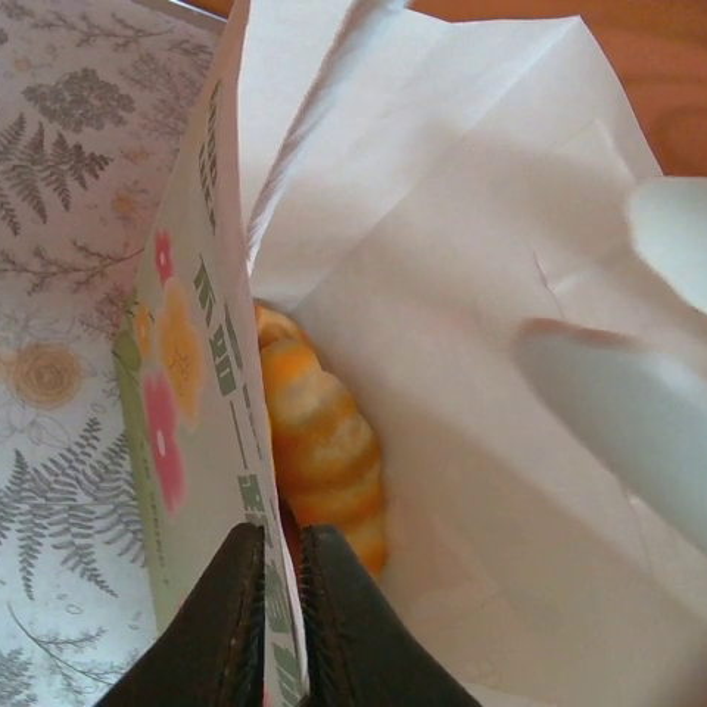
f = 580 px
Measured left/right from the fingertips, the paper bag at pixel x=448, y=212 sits 2.6 inches right.
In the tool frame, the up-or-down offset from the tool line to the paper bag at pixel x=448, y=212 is 0.8 inches up.
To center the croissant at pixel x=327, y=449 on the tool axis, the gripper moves 0.9 inches right and 3.6 inches down.
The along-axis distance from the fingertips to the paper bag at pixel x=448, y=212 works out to 6.3 inches.
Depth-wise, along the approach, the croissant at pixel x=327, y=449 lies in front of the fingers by 6.0 inches.
